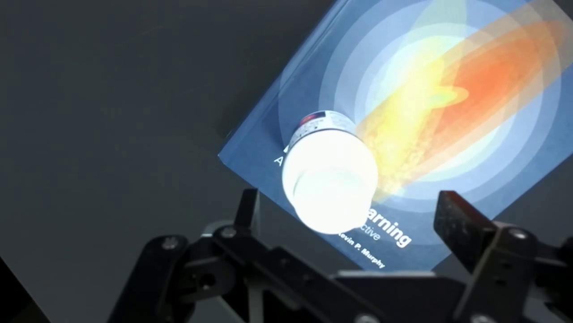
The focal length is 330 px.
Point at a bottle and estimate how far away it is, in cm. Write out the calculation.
Location: (331, 175)
Opposite edges: (284, 158), (376, 188)
Span in pixels = √((376 - 284)² + (188 - 158)²) = 97 px
Physical span ≈ 5.5 cm
Depth = focal length · physical span / span in pixels = 330 · 5.5 / 97 = 18.7 cm
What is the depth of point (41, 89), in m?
0.311
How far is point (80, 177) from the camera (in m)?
0.339
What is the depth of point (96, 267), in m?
0.376
